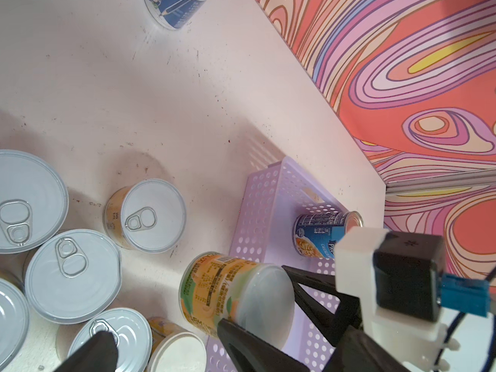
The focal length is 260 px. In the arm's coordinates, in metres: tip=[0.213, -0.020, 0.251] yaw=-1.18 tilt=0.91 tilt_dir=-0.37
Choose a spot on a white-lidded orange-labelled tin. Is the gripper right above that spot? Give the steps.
White-lidded orange-labelled tin: pixel (145, 212)
Spot straight below the gripper: (95, 284)
Error right in the picture ≈ 0.043 m
Error up in the picture ≈ 0.063 m
Picture right, in the arm's axes = (cos(yaw), sin(yaw)) = (cos(-1.18), sin(-1.18)) = (0.381, -0.925)
Picture up, in the arm's axes = (-sin(yaw), cos(yaw)) = (0.925, 0.381)
Move = error right × picture right + error up × picture up = 0.043 × (0.381, -0.925) + 0.063 × (0.925, 0.381) = (0.075, -0.016) m
Goal = tip + move = (0.213, -0.020) + (0.075, -0.016) = (0.288, -0.036) m
Distance to move = √(0.075² + (-0.016)²) = 0.077 m
Lined up (within 0.02 m)? 0.077 ≥ 0.02, so no
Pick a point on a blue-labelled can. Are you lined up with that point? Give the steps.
Blue-labelled can: pixel (321, 229)
Spot straight below the gripper: (95, 284)
Error right in the picture ≈ 0.382 m
Error up in the picture ≈ 0.051 m
Picture right, in the arm's axes = (cos(yaw), sin(yaw)) = (cos(-1.18), sin(-1.18)) = (0.381, -0.925)
Picture up, in the arm's axes = (-sin(yaw), cos(yaw)) = (0.925, 0.381)
Move = error right × picture right + error up × picture up = 0.382 × (0.381, -0.925) + 0.051 × (0.925, 0.381) = (0.193, -0.334) m
Goal = tip + move = (0.213, -0.020) + (0.193, -0.334) = (0.406, -0.354) m
Distance to move = √(0.193² + (-0.334)²) = 0.386 m
Lined up (within 0.02 m)? 0.386 ≥ 0.02, so no
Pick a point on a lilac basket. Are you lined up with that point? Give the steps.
Lilac basket: pixel (262, 232)
Spot straight below the gripper: (95, 284)
Error right in the picture ≈ 0.217 m
Error up in the picture ≈ 0.045 m
Picture right, in the arm's axes = (cos(yaw), sin(yaw)) = (cos(-1.18), sin(-1.18)) = (0.381, -0.925)
Picture up, in the arm's axes = (-sin(yaw), cos(yaw)) = (0.925, 0.381)
Move = error right × picture right + error up × picture up = 0.217 × (0.381, -0.925) + 0.045 × (0.925, 0.381) = (0.124, -0.184) m
Goal = tip + move = (0.213, -0.020) + (0.124, -0.184) = (0.337, -0.204) m
Distance to move = √(0.124² + (-0.184)²) = 0.222 m
Lined up (within 0.02 m)? 0.222 ≥ 0.02, so no
